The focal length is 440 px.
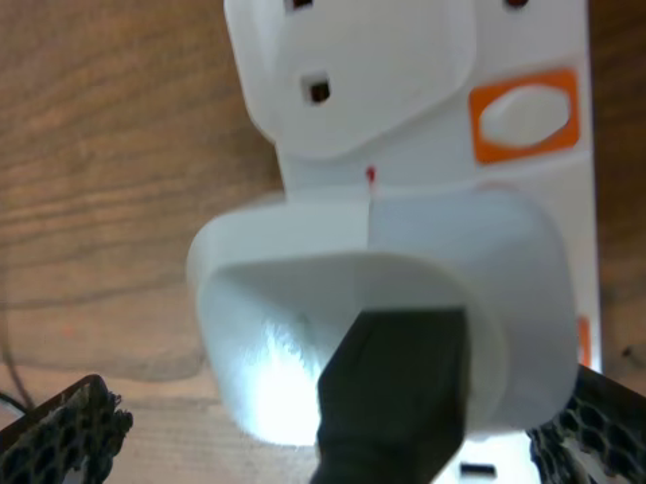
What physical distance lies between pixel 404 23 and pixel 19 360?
8.00 inches

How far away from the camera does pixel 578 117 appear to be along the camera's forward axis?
0.087m

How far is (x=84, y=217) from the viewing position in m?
0.150

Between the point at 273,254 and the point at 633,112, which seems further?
the point at 633,112

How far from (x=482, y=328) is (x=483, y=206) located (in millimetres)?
19

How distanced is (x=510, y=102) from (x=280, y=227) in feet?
0.166

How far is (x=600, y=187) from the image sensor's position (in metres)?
0.107

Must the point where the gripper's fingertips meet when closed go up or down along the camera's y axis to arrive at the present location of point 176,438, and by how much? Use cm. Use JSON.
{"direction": "down", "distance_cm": 4.5}

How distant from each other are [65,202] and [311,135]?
10.5 centimetres

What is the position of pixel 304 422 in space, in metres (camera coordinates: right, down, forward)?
(-0.004, 0.035, 0.083)

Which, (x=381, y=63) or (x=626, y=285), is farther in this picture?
(x=626, y=285)

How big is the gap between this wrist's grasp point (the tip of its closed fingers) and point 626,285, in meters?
0.087

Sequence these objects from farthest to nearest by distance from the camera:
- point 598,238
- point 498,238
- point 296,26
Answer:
1. point 598,238
2. point 296,26
3. point 498,238

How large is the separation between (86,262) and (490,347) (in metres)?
0.144

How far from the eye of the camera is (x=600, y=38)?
98mm

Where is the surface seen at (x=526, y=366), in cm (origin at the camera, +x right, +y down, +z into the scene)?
(3.0, 1.8, 6.6)

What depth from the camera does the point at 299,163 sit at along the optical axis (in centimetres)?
9.8

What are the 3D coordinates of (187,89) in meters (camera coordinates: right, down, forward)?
(-0.040, -0.045, 0.125)

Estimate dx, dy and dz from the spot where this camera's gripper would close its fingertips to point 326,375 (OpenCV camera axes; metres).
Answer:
(0.006, -0.018, -0.043)

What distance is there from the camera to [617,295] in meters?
0.114

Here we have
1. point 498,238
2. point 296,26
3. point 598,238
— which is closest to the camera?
point 498,238

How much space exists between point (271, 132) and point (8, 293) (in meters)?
0.148

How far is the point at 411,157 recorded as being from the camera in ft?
0.300

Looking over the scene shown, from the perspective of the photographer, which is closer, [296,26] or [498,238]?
[498,238]

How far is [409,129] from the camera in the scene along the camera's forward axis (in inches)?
3.49

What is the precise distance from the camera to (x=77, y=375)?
177 millimetres

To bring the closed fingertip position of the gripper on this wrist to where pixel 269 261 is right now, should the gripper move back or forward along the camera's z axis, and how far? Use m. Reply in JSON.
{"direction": "back", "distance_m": 0.023}
